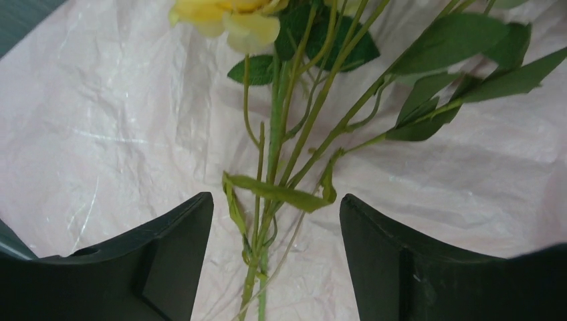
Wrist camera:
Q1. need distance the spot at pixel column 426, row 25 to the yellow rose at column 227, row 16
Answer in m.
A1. Around 0.104 m

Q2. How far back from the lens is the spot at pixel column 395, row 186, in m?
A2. Around 0.186 m

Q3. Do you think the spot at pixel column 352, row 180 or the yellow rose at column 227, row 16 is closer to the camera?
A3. The yellow rose at column 227, row 16

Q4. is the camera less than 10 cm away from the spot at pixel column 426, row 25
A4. No

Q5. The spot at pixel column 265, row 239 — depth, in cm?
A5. Around 21.6 cm

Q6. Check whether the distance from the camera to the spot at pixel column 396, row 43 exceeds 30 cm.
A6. No

